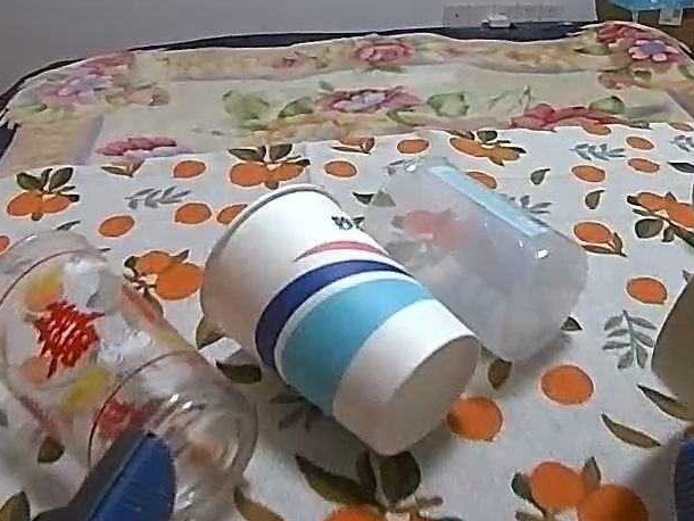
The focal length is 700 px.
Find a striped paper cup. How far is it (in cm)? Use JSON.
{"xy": [303, 286], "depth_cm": 22.6}
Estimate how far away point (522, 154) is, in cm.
43.2
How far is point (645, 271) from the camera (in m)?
0.335
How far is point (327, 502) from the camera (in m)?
0.219
